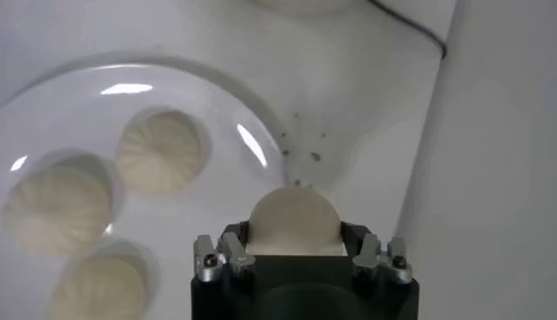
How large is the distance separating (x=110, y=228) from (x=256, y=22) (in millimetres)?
282

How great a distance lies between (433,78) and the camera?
42.7 cm

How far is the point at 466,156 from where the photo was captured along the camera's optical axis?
14.05 inches

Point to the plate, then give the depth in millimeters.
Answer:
[61, 96], 266 millimeters

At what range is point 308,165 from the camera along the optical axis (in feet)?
1.189

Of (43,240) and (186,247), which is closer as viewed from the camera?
(43,240)

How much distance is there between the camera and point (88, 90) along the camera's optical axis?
0.274 meters

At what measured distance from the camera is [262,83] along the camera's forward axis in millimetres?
348

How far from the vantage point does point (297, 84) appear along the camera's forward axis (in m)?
0.362

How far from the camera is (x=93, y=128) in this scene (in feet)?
0.929

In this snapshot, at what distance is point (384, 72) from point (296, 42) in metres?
0.133

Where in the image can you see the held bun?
(295, 222)

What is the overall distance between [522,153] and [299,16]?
0.297m

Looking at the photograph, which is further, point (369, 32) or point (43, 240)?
point (369, 32)

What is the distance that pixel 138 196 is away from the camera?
11.77 inches

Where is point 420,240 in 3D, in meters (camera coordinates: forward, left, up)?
(0.376, -0.182, -0.101)

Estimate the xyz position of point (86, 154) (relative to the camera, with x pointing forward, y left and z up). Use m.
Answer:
(0.283, 0.193, 0.009)

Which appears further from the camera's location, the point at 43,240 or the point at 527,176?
the point at 527,176

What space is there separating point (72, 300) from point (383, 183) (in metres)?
0.362
